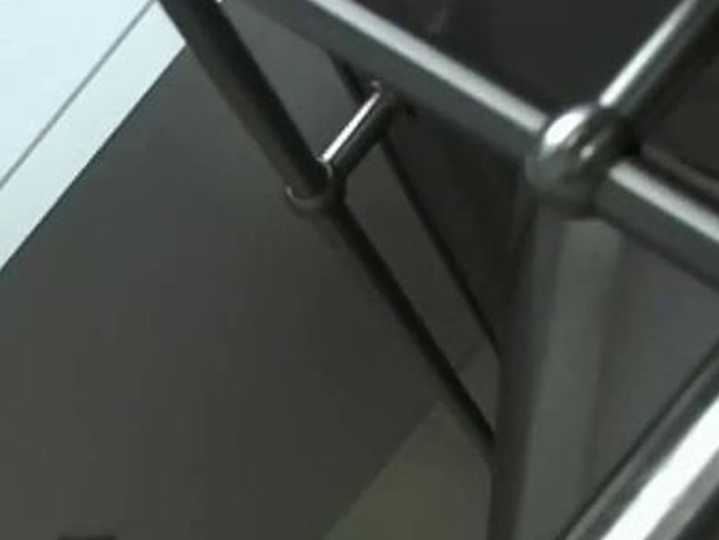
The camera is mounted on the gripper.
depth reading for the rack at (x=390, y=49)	8.0 in
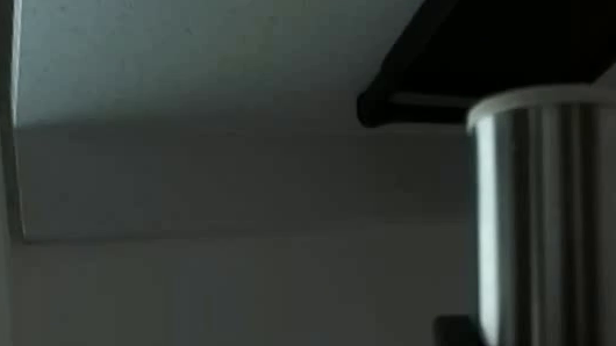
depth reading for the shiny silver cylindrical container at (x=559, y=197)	5.6 in
